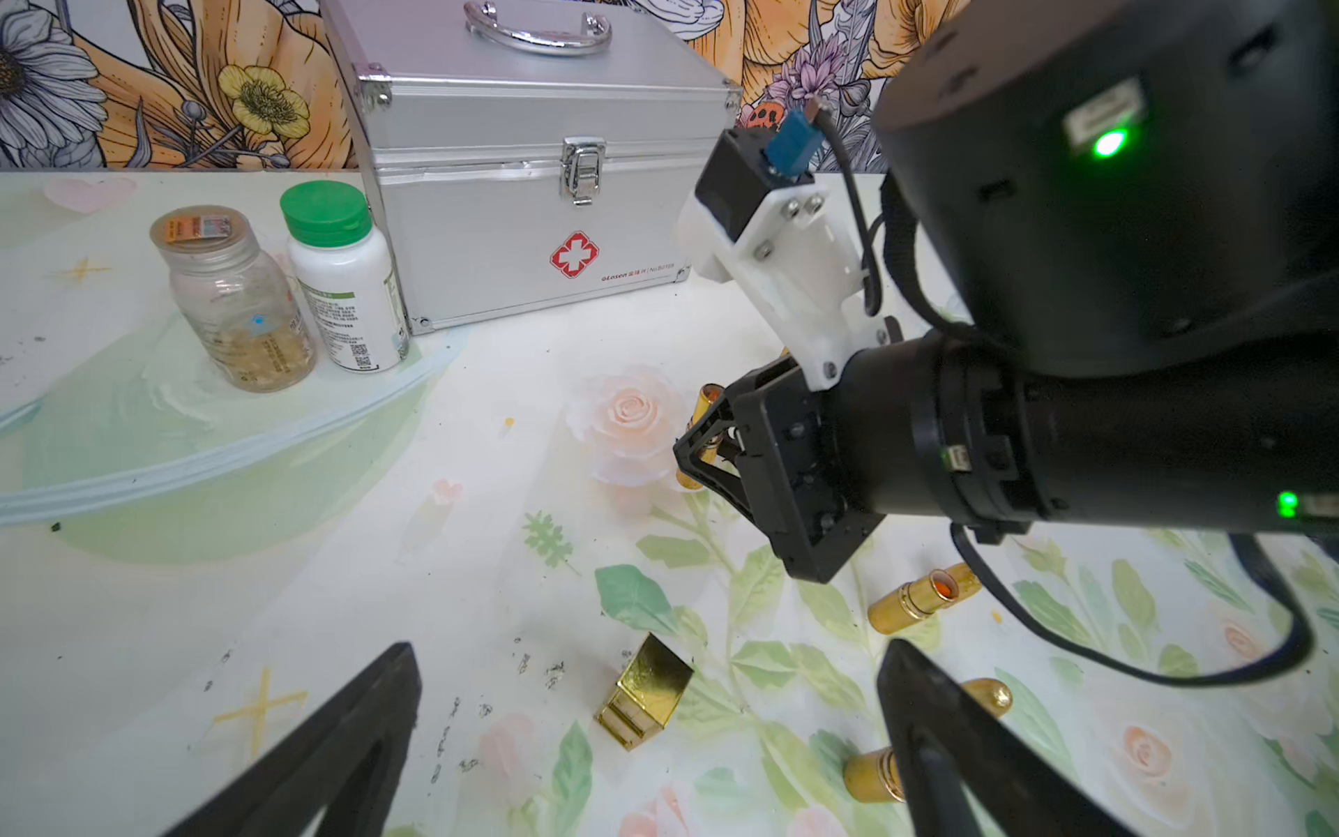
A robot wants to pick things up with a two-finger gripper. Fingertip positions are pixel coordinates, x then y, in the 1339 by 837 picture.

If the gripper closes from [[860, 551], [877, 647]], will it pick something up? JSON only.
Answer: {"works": false, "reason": "misses"}

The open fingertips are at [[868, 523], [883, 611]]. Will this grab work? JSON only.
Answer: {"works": false, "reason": "slips"}

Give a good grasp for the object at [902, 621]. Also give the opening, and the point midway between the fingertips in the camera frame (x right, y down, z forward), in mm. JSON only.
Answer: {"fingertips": [[902, 571], [929, 643]], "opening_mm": 38, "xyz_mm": [152, 110, 275]}

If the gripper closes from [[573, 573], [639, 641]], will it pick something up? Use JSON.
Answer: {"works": false, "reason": "finger_hits_object"}

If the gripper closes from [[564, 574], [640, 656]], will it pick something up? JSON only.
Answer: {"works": false, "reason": "finger_hits_object"}

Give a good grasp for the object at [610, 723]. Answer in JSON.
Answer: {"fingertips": [[601, 658], [685, 734]]}

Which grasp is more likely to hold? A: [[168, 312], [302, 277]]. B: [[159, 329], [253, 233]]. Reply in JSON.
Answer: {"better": "B", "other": "blocked"}

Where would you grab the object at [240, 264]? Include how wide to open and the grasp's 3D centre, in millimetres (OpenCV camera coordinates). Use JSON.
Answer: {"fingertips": [[181, 335], [259, 232]], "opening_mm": 86, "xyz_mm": [-240, -66, 262]}

